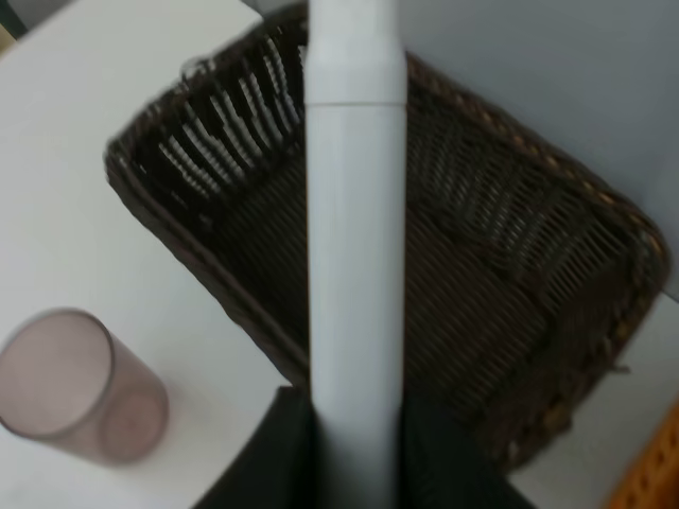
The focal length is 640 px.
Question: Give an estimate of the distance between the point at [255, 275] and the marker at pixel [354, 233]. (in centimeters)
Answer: 36.1 centimetres

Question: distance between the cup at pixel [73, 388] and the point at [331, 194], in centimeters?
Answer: 34.8 centimetres

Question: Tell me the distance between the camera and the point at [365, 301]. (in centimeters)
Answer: 9.7 centimetres

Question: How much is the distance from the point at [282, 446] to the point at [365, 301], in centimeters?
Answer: 2.4 centimetres

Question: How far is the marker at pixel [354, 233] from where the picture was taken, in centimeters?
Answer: 9.4 centimetres

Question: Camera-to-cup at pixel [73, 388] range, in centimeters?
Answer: 39.1 centimetres

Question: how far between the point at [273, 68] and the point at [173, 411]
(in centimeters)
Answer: 24.3 centimetres

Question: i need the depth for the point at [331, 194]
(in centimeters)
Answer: 9.4 centimetres

